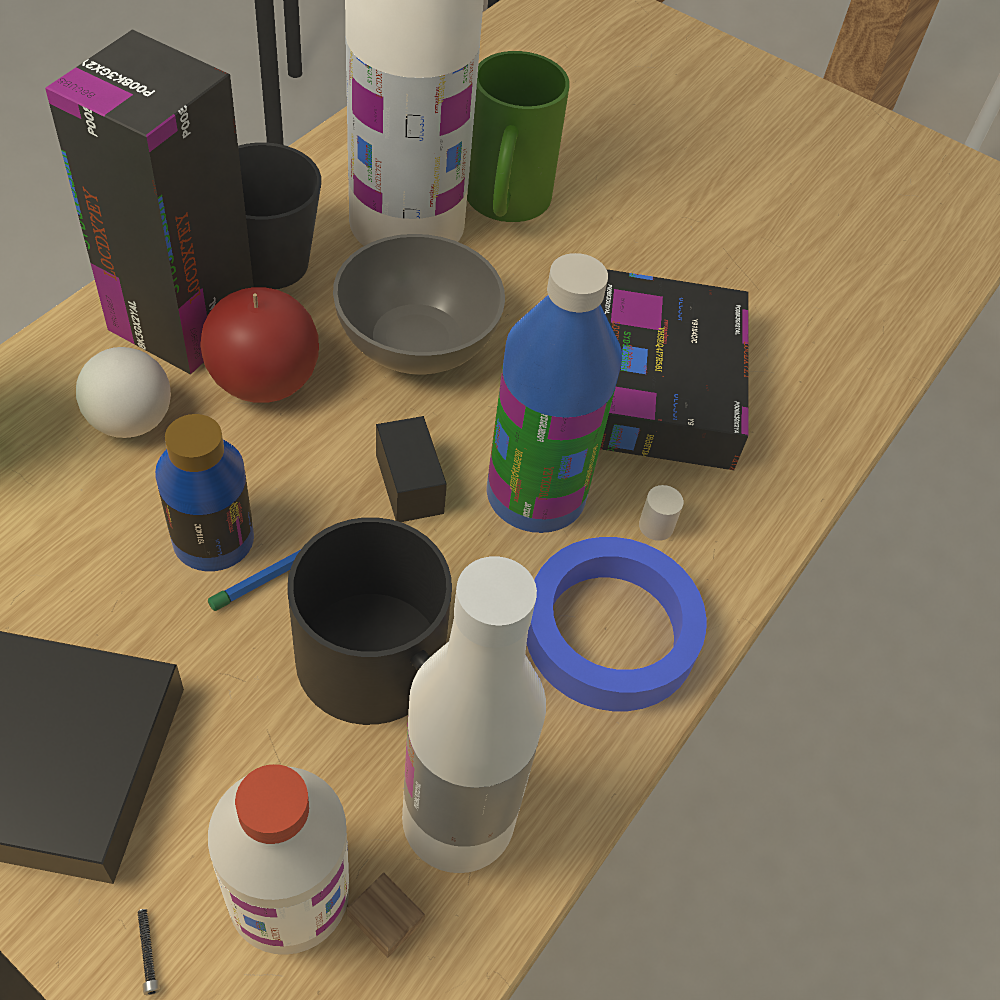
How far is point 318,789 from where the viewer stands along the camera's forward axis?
0.520 meters

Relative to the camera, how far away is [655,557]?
0.700m

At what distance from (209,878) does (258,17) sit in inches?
59.68

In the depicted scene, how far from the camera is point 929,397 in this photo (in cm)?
193.1

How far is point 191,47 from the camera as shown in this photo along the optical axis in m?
2.311

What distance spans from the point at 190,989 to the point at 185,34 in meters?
2.179

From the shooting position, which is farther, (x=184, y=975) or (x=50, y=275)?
(x=50, y=275)

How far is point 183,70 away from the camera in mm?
663

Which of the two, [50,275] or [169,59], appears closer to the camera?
[169,59]

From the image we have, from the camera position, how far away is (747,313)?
811 mm

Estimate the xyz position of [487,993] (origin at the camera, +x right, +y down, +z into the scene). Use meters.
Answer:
(-0.006, 0.241, 0.569)

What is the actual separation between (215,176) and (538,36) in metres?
0.464

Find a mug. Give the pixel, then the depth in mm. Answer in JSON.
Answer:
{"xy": [367, 610], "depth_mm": 683}

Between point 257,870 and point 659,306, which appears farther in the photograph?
point 659,306

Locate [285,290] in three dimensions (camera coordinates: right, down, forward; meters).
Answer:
(-0.154, -0.150, 0.836)

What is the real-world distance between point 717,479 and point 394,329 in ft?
0.810

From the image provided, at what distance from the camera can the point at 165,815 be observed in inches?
23.85

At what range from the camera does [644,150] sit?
0.968 metres
